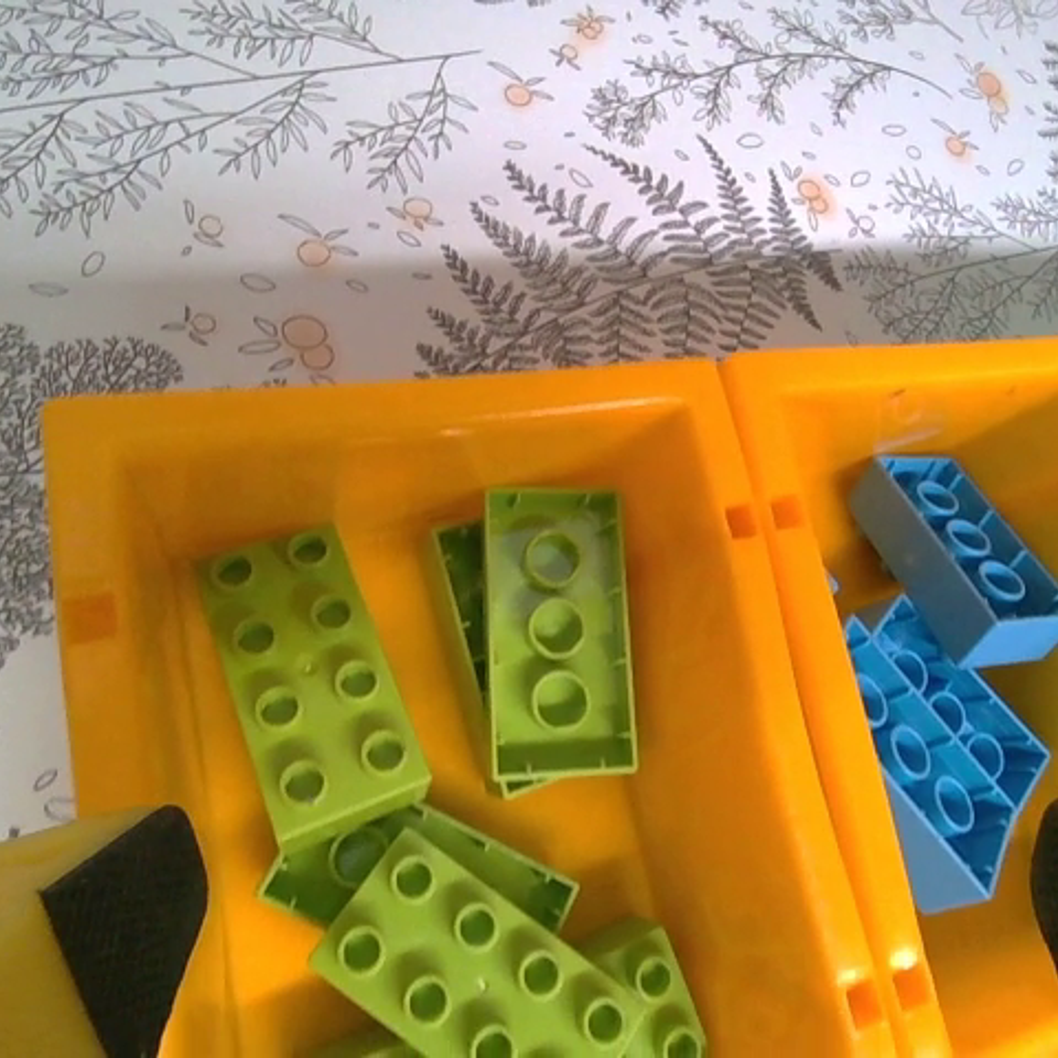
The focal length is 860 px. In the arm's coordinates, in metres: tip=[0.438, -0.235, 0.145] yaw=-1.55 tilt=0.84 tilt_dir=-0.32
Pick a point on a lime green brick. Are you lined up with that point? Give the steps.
Lime green brick: at (333, 748)
Spot straight below the gripper: (445, 832)
Offset right in the picture ≈ -0.027 m
Offset up in the picture ≈ 0.017 m
Picture right, in the arm's axes = (cos(yaw), sin(yaw)) = (cos(-1.55), sin(-1.55)) = (0.021, -1.000)
Picture up, in the arm's axes = (-sin(yaw), cos(yaw)) = (1.000, 0.021)
Move = offset right × picture right + offset up × picture up = -0.027 × (0.021, -1.000) + 0.017 × (1.000, 0.021) = (0.016, 0.027) m
Goal = tip + move = (0.438, -0.235) + (0.016, 0.027) = (0.454, -0.208) m
Distance to move = √(0.016² + 0.027²) = 0.031 m
Lined up (within 0.02 m)? 0.031 ≥ 0.02, so no
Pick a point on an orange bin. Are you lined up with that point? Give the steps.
Orange bin: at (710, 843)
Spot straight below the gripper: (445, 832)
Offset right in the picture ≈ 0.050 m
Offset up in the picture ≈ -0.003 m
Picture right, in the arm's axes = (cos(yaw), sin(yaw)) = (cos(-1.55), sin(-1.55)) = (0.021, -1.000)
Picture up, in the arm's axes = (-sin(yaw), cos(yaw)) = (1.000, 0.021)
Move = offset right × picture right + offset up × picture up = 0.050 × (0.021, -1.000) + (-0.003) × (1.000, 0.021) = (-0.002, -0.050) m
Goal = tip + move = (0.438, -0.235) + (-0.002, -0.050) = (0.436, -0.285) m
Distance to move = √((-0.002)² + (-0.050)²) = 0.050 m
Lined up (within 0.02 m)? 0.050 ≥ 0.02, so no
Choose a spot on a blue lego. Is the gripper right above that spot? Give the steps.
Blue lego: at (990, 600)
Spot straight below the gripper: (445, 832)
Offset right in the picture ≈ 0.135 m
Offset up in the picture ≈ 0.055 m
Picture right, in the arm's axes = (cos(yaw), sin(yaw)) = (cos(-1.55), sin(-1.55)) = (0.021, -1.000)
Picture up, in the arm's axes = (-sin(yaw), cos(yaw)) = (1.000, 0.021)
Move = offset right × picture right + offset up × picture up = 0.135 × (0.021, -1.000) + 0.055 × (1.000, 0.021) = (0.058, -0.134) m
Goal = tip + move = (0.438, -0.235) + (0.058, -0.134) = (0.496, -0.369) m
Distance to move = √(0.058² + (-0.134)²) = 0.146 m
Lined up (within 0.02 m)? 0.146 ≥ 0.02, so no
